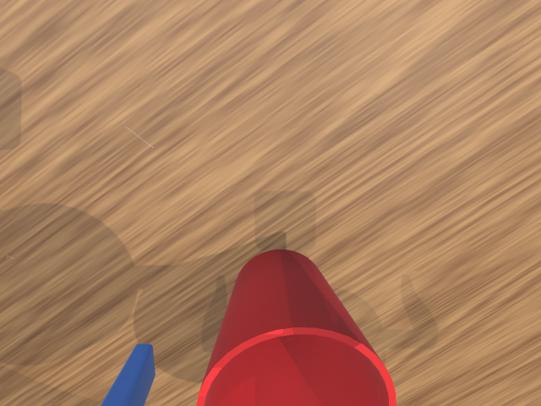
Question: Along the approach axis, how far is the cup at pixel 295,360 ahead of the jaws? Roughly is fine. Answer in a sentence.
Answer: For the fingertips to be even with the cup at pixel 295,360, the arm must advance 4 inches.

Question: right shift needed to reach the surface at 230,130?
Answer: No

Question: My camera shows the cup at pixel 295,360; should I move up or down in this frame to point straight at it? Answer in a sentence.
Answer: The gripper, to aim squarely at the cup at pixel 295,360, must move in the image down.

Question: In the picture from the camera on the wrist, what's the up/down difference between the surface at 124,119 and the gripper's direction line? Roughly is fine. Answer in a sentence.
Answer: Relative to where the jaws point in the wrist view, the surface at 124,119 is 2 inches up.

Question: How far does the hand need to go straight ahead to be even with the surface at 305,341? Roughly is fine. Answer in a sentence.
Answer: The remaining forward travel before the fingers are even with the surface at 305,341 is 5 inches.

Question: State whether the surface at 124,119 appears left or right of the gripper. Answer in a sentence.
Answer: The surface at 124,119 is positioned to the gripper's left.

Question: Still short of the surface at 230,130 after the jaws advance 2 inches straight ahead?
Answer: Yes

